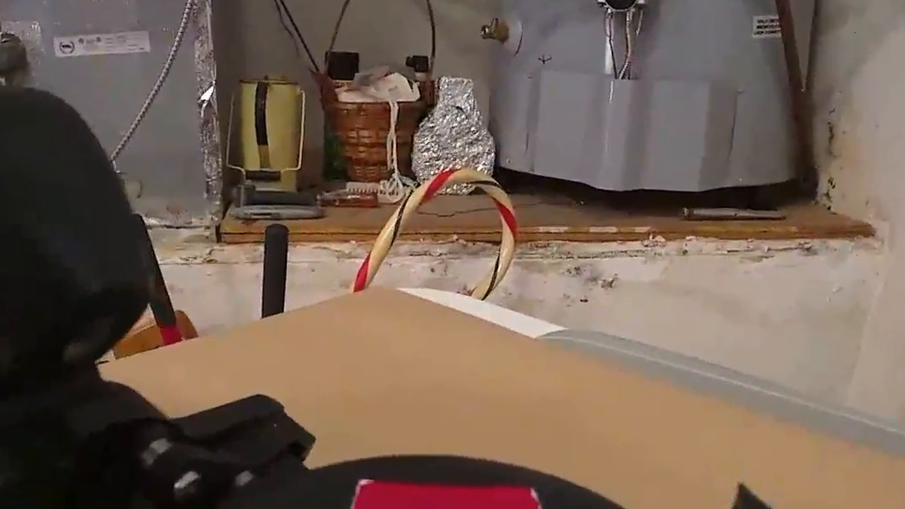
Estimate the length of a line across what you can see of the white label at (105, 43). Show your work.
Actual size ≈ 15.9 cm
Opposite edges: (53, 47), (150, 41)
Apparent size = √((150 - 53)² + (47 - 41)²) = 97 px
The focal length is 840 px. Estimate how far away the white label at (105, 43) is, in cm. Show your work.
Depth = focal length · actual size / apparent size = 840 · 15.9 / 97 = 137.7 cm
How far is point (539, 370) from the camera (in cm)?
37.0
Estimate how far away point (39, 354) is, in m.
0.12
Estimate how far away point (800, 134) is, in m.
1.57
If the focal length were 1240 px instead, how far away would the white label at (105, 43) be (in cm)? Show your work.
Depth = focal length · actual size / apparent size = 1240 · 15.9 / 97 = 203.3 cm
